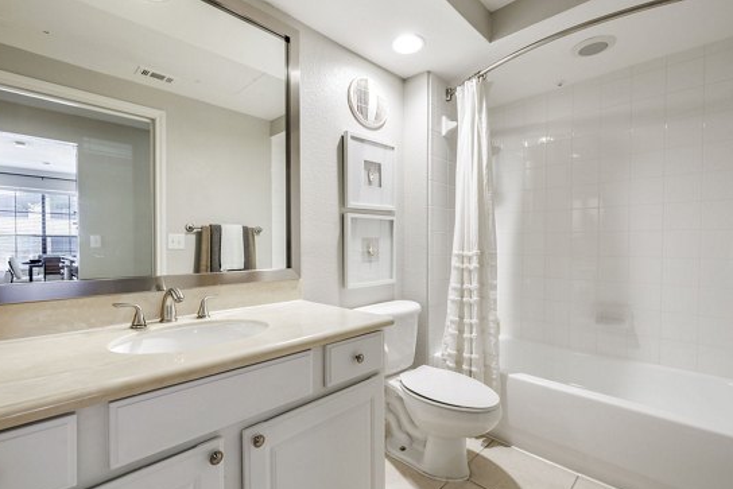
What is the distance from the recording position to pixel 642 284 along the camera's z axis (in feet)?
6.72

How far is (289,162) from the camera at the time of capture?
5.05ft

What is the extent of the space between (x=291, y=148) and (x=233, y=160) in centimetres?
28

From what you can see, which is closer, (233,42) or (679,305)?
(233,42)

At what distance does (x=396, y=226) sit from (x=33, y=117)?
5.32 ft

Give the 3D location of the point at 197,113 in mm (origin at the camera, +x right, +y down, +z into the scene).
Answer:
(-640, -494, 1289)

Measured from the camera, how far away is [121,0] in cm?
112

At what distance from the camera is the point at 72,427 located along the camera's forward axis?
1.99 ft

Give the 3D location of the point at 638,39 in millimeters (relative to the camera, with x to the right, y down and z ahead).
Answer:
(1395, -1053, 1772)

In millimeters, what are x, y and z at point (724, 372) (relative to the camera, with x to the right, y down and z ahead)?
(1868, 669, 1794)

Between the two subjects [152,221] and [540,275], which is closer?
[152,221]

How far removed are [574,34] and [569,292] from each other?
1533 mm

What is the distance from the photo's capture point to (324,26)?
165 cm

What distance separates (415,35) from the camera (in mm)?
1729

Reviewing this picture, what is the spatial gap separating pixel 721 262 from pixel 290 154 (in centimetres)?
229

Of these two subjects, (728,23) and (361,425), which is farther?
(728,23)

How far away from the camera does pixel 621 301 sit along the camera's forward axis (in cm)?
211

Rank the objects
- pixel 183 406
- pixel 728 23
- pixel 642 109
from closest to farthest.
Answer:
pixel 183 406 < pixel 728 23 < pixel 642 109

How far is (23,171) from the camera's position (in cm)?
95

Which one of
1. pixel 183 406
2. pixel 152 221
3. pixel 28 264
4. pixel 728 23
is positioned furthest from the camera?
pixel 728 23

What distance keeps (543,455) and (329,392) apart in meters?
1.37

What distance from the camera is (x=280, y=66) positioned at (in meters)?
1.53

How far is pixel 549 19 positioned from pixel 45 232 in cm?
215
